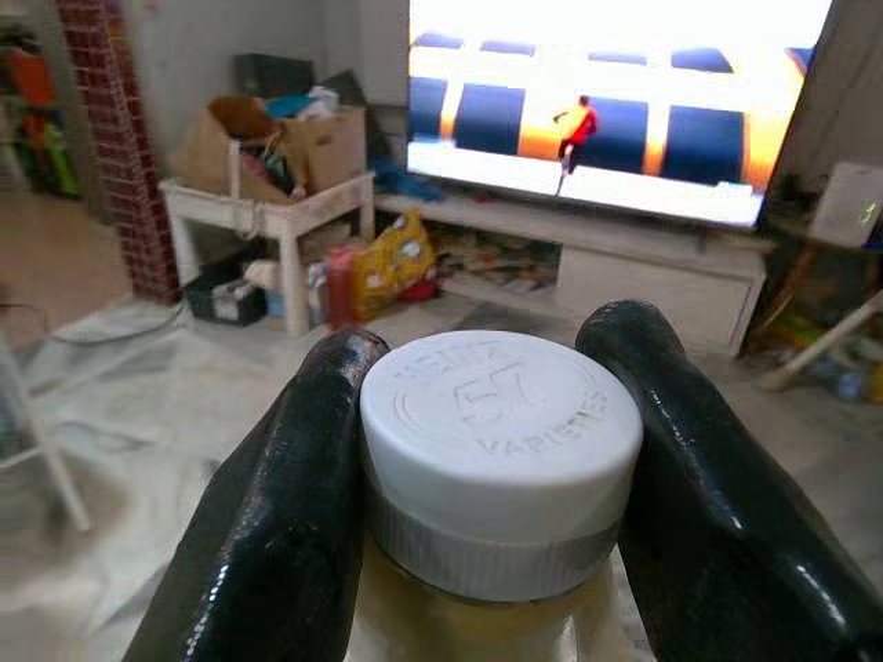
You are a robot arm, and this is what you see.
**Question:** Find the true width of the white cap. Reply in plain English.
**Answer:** About 31 millimeters across.

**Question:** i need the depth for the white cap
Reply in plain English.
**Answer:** It's about 64 millimeters away.

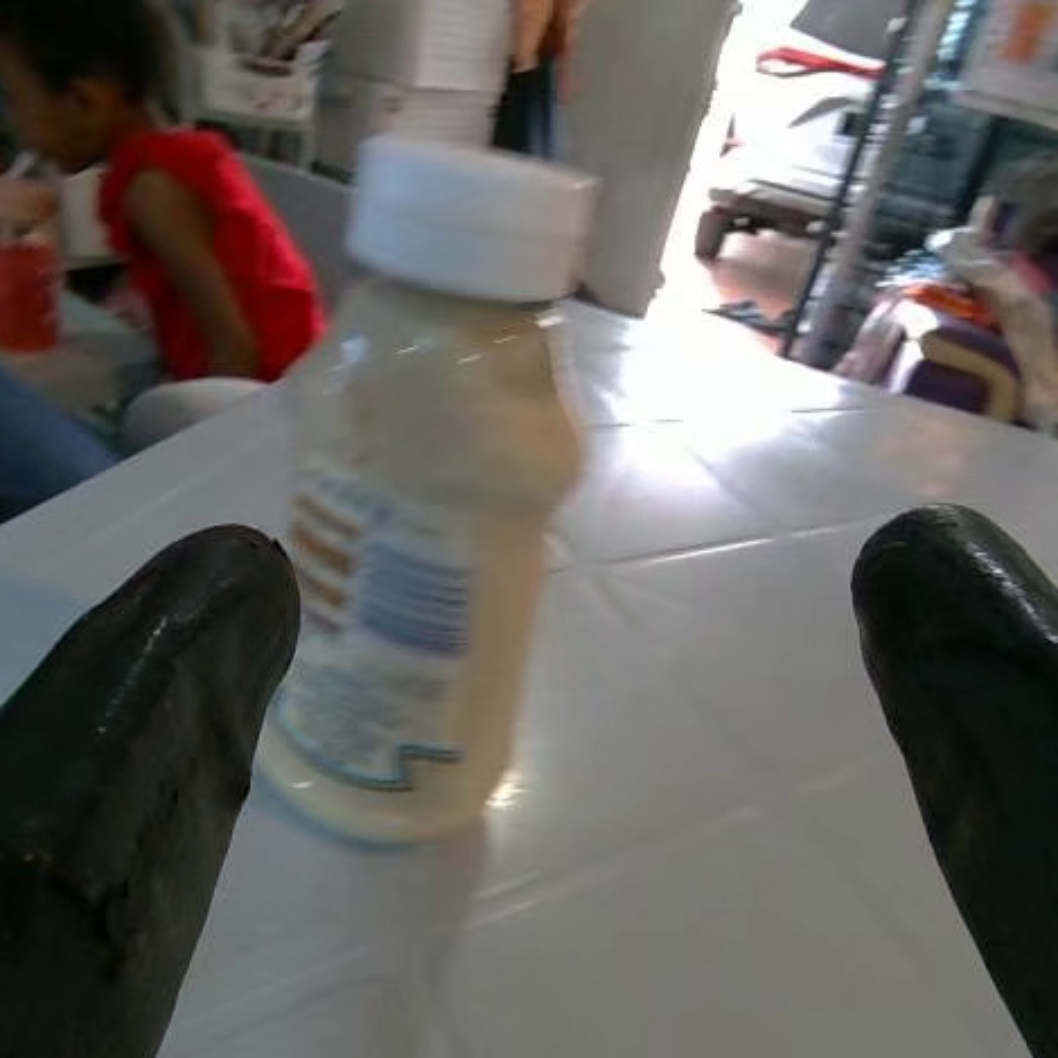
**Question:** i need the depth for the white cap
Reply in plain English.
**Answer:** It's about 147 millimeters away.

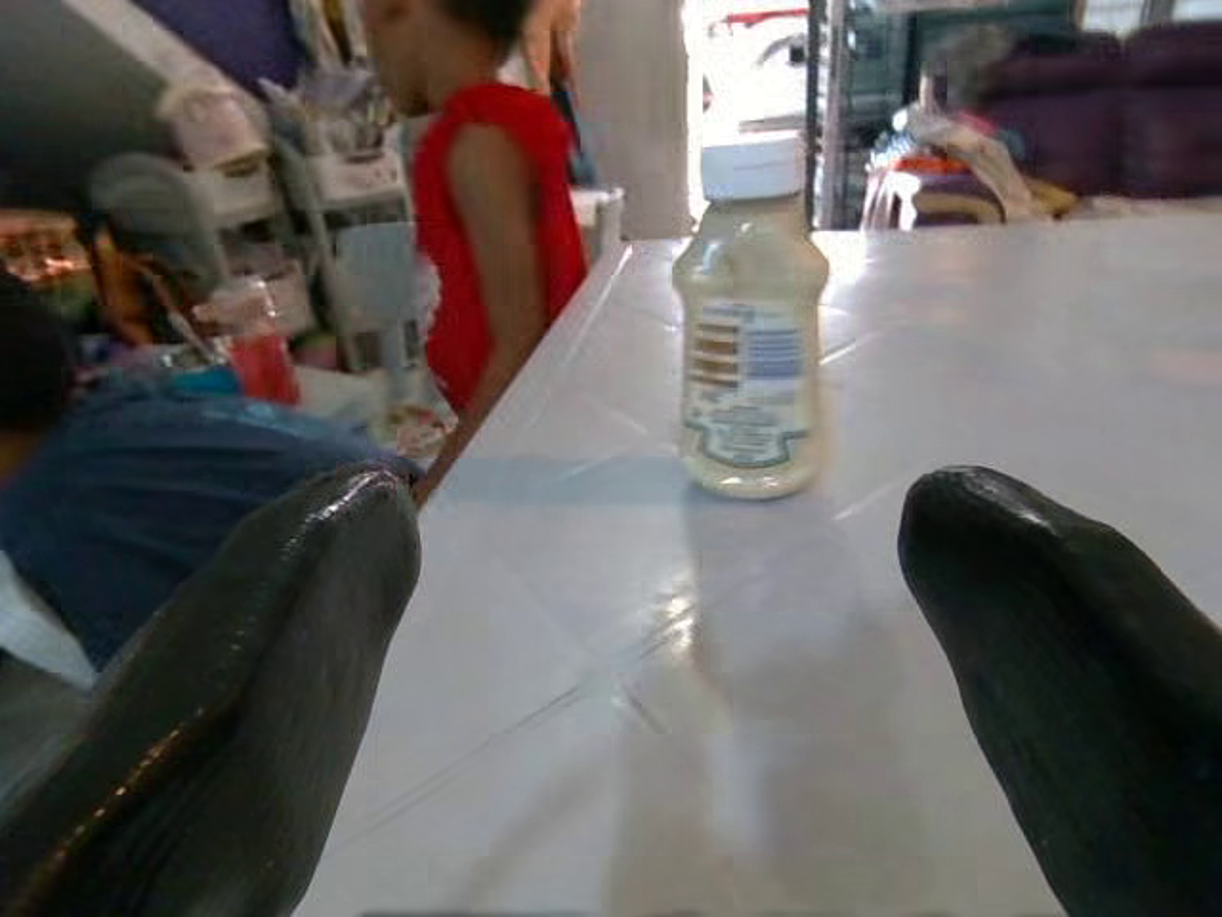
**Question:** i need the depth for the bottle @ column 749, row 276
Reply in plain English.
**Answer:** It's about 269 millimeters away.

